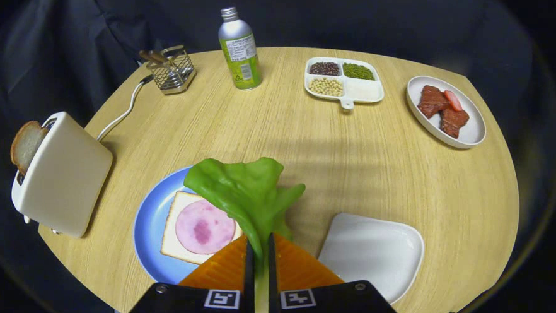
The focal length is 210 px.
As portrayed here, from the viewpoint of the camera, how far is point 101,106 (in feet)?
2.422

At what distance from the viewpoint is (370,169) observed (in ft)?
0.923

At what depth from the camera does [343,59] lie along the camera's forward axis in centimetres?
42.0

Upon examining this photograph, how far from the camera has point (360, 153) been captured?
0.298 m

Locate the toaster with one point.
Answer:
[63, 175]

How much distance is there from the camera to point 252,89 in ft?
1.359

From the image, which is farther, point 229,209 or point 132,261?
point 132,261

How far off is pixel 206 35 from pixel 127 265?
33.04 inches

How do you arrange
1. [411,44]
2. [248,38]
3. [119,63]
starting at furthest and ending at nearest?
[119,63] > [411,44] > [248,38]

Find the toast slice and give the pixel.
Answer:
(26, 146)

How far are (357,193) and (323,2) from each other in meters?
0.554

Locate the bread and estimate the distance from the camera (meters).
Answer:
[181,207], 0.238 meters

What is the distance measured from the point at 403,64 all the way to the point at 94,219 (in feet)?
2.732

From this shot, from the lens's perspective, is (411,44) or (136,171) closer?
(136,171)

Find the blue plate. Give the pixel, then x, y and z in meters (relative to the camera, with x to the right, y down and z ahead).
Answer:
(147, 226), at (-0.180, 0.114, 0.232)

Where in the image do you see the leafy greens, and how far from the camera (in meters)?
(244, 194), 0.158 meters

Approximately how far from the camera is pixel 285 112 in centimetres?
36.4

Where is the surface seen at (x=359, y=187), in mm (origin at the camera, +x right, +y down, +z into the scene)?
(113, 50, 270)

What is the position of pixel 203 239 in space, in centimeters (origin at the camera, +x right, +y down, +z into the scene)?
(-8.6, 11.3, 21.4)

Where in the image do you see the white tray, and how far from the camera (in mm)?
[372, 248], 211 mm

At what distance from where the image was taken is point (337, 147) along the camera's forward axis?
0.309 metres

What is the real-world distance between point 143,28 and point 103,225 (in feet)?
3.184

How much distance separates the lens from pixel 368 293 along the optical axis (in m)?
0.062
